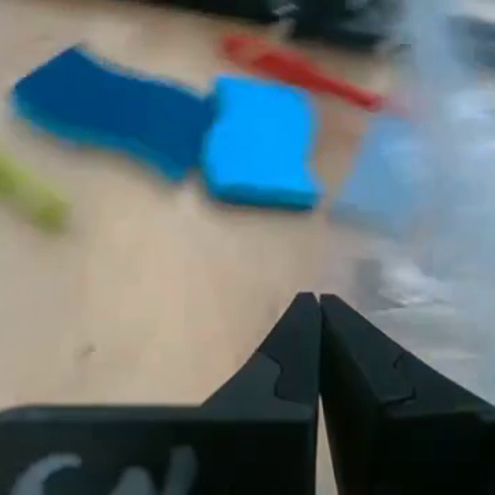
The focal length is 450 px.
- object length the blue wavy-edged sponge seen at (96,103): 115 millimetres.
